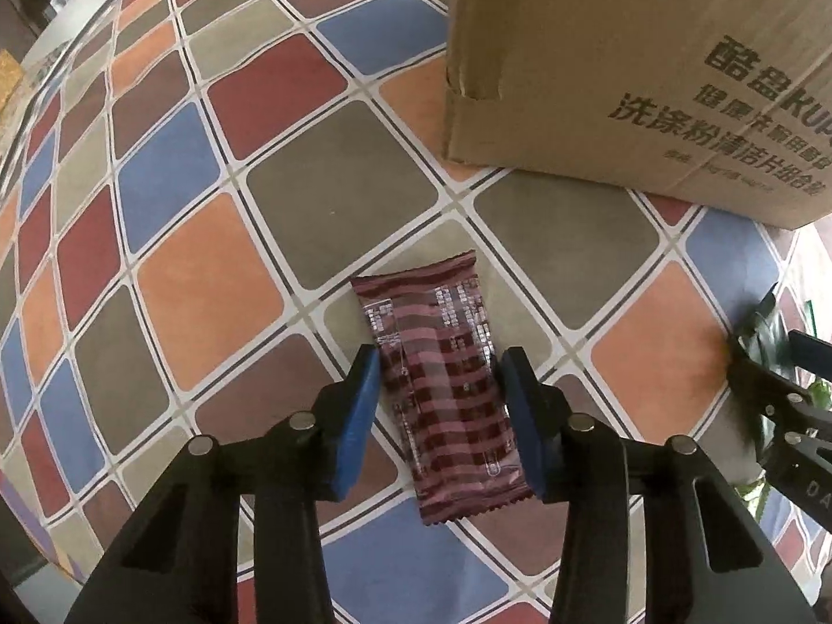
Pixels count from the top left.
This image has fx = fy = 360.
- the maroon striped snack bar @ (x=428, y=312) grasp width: 3.6 centimetres
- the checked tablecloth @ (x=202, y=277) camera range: 12.8 centimetres
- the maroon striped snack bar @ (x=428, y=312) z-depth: 12.2 centimetres
